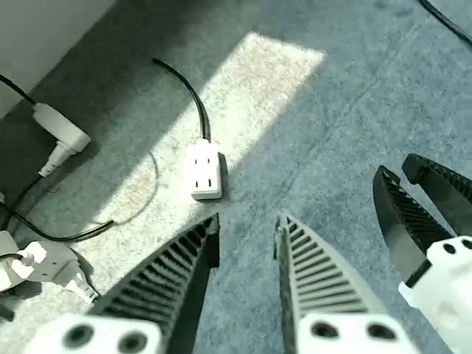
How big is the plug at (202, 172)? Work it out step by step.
Real size ≈ 6.0 cm
Edges: (200, 139), (205, 199)
Size in pixels = √((205 − 200)² + (199 − 139)²) = 60 px
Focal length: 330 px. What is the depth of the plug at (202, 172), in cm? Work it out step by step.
Depth = focal length × real size / size in pixels = 330 × 6.0 / 60 = 33.0 cm
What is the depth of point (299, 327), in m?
0.076
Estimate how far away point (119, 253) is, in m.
0.312
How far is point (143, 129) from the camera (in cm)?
34.9
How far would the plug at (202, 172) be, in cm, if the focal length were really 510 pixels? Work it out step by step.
Depth = focal length × real size / size in pixels = 510 × 6.0 / 60 = 51.0 cm
